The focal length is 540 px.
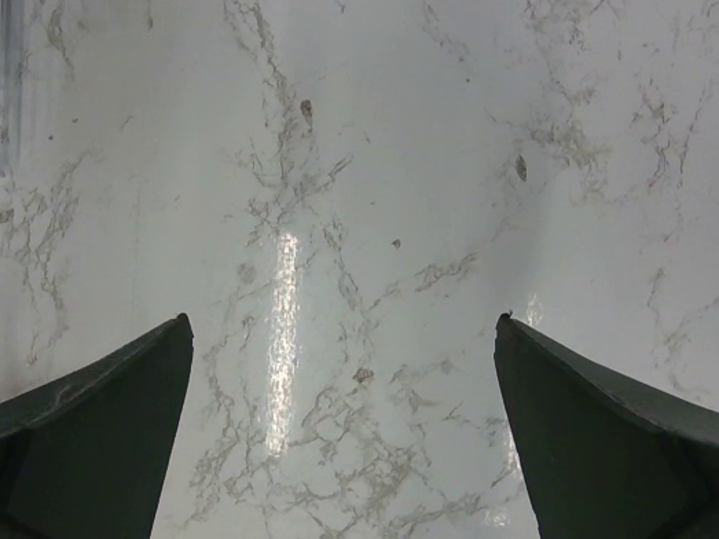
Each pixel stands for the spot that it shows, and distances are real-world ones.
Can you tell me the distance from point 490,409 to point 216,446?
178mm

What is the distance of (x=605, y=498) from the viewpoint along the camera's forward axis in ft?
0.29

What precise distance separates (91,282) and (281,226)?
145 millimetres

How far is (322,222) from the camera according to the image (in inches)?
12.74

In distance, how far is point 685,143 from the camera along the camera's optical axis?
277mm

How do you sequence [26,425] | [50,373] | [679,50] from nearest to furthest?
[26,425] < [679,50] < [50,373]

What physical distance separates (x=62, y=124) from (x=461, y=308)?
0.956 feet

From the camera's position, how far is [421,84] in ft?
0.99

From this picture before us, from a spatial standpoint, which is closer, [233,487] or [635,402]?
[635,402]

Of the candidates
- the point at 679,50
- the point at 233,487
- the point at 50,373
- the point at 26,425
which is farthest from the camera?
the point at 50,373

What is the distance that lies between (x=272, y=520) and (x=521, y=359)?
280 millimetres

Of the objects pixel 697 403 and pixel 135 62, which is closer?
pixel 697 403

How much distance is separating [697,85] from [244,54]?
0.826ft

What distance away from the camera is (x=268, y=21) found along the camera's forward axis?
0.32 meters

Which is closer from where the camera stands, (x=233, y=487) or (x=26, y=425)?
(x=26, y=425)

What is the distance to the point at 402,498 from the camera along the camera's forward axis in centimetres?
33.0

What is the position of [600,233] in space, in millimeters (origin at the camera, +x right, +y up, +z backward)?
(129, 20, -290)

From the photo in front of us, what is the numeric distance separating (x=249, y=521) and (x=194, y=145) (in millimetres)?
248

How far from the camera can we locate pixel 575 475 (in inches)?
3.92

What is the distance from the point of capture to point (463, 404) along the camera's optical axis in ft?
1.03

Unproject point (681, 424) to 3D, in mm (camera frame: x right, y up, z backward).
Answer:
(47, -22, -79)

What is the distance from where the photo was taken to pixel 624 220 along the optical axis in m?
0.29

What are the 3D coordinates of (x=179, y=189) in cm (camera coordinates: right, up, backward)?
(-11.6, 5.2, -34.2)
